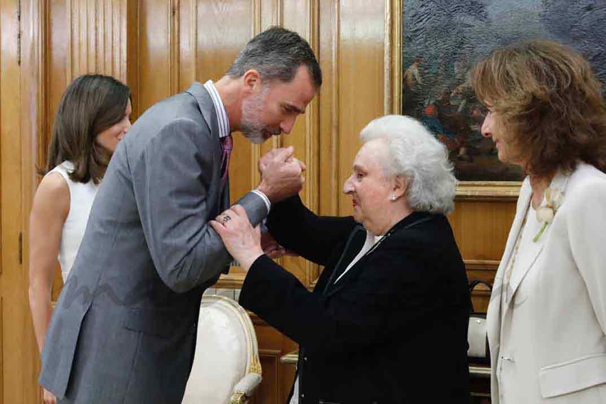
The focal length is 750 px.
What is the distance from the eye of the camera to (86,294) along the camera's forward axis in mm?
1872

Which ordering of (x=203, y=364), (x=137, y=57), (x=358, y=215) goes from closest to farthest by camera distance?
(x=358, y=215) < (x=203, y=364) < (x=137, y=57)

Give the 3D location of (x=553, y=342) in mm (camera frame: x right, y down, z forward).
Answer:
(599, 336, 1788)

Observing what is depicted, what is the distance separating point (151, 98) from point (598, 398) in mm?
2823

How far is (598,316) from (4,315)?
335 cm

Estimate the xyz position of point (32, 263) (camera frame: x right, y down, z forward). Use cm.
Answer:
(-95, 22, 264)

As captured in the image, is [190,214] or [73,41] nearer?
[190,214]

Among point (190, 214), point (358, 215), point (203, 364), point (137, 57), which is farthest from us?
point (137, 57)

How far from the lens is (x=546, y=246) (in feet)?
5.91

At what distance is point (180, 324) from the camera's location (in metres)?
1.93

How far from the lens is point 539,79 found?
187 cm

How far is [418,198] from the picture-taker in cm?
216

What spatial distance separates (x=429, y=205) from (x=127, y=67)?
2.22m

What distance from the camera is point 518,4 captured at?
129 inches

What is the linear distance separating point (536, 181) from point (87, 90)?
1.68 meters

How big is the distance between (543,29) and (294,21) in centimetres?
115

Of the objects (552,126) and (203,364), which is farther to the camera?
(203,364)

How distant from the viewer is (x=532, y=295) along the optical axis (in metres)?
1.83

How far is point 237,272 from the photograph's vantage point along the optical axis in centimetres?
382

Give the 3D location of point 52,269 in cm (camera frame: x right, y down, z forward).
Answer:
(-89, 24, 265)

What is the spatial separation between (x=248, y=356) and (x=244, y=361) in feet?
0.10

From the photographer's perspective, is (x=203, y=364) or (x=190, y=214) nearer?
(x=190, y=214)

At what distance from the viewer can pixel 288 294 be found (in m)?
1.98
